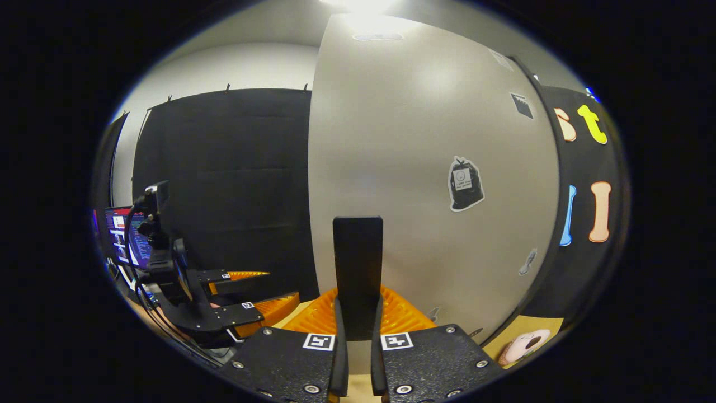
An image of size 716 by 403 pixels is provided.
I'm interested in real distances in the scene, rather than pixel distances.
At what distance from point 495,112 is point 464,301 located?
0.679 feet

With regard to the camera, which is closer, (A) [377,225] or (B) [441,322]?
(A) [377,225]

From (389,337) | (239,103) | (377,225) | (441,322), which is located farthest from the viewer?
(239,103)

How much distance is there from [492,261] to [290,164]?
31.35 inches

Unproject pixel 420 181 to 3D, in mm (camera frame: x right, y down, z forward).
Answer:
(54, -24, 147)

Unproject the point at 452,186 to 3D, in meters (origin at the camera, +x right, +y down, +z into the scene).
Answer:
(0.079, -0.018, 0.136)

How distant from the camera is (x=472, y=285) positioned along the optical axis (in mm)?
124

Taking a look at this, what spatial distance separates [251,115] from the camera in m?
0.624

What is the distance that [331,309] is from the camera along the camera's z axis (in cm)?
9.7

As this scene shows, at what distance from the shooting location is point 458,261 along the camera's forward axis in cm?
13.2

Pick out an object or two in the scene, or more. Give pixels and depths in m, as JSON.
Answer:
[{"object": "pale grey matte cabinet door", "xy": [425, 184], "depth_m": 0.146}]

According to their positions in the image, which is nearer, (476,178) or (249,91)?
(476,178)

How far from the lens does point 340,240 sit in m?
0.112

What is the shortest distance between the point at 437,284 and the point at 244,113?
958 mm

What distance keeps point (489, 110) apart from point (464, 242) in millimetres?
142

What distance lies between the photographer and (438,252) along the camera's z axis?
0.140 metres

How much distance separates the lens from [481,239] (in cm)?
12.4

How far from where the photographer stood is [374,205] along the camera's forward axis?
0.166m
